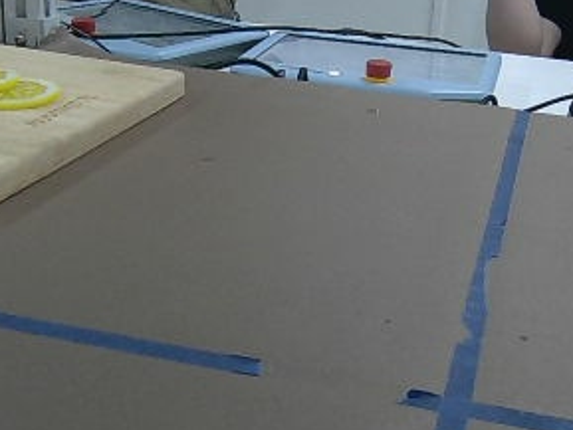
[INFO] the surface at [34, 109] vs the surface at [566, 80] farther: The surface at [566, 80]
[INFO] nearest pick (the surface at [117, 183], the surface at [409, 359]): The surface at [409, 359]
[INFO] the surface at [528, 407] or the surface at [86, 203] farther away: The surface at [86, 203]
